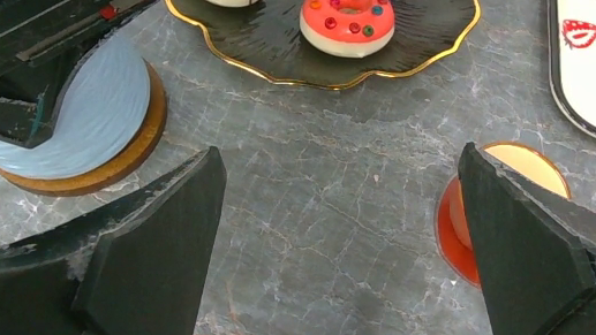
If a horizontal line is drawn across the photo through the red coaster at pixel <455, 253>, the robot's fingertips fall above it.
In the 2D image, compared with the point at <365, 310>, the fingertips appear higher.
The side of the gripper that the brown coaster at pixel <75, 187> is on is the left.
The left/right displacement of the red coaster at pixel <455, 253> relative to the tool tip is 69 mm to the right.
